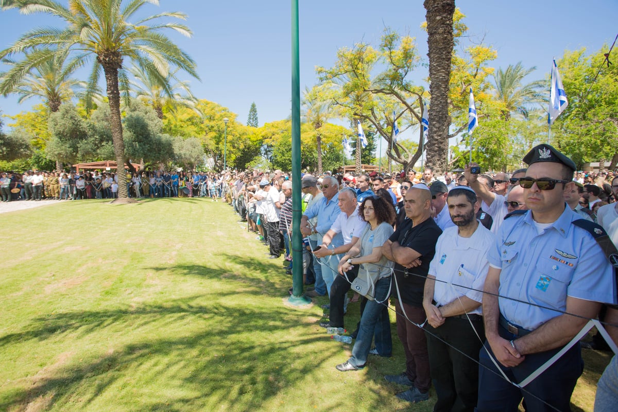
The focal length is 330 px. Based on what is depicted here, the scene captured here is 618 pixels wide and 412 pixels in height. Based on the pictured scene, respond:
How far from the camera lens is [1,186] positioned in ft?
65.8

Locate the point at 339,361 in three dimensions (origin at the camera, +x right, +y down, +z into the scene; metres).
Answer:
(0.35, 1.82, 3.88)

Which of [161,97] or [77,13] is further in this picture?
[161,97]

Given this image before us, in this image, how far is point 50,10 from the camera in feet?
49.0

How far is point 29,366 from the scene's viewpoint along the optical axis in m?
3.69

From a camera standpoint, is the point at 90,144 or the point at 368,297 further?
the point at 90,144

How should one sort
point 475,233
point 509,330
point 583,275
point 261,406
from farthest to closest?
point 261,406, point 475,233, point 509,330, point 583,275

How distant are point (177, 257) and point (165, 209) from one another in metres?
8.90

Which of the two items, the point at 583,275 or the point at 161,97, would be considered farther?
the point at 161,97

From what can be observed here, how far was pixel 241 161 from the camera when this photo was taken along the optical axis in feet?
184

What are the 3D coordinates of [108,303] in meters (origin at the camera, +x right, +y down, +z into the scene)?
(-3.24, 1.57, 5.37)

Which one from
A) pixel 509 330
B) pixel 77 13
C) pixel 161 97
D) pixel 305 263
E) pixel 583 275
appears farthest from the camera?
pixel 161 97

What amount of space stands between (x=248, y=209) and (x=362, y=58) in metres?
12.6

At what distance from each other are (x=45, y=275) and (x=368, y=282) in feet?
21.6

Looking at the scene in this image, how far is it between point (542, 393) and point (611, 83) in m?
25.8

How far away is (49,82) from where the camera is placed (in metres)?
24.1

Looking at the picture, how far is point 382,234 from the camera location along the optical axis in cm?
354

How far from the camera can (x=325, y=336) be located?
4.45 meters

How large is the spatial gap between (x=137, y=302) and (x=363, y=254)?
13.0 ft

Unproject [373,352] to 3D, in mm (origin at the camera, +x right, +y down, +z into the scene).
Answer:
(792, 1809, 4090)

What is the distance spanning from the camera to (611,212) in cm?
326

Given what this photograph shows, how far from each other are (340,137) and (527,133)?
2080cm

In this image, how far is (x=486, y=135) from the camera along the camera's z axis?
750 inches
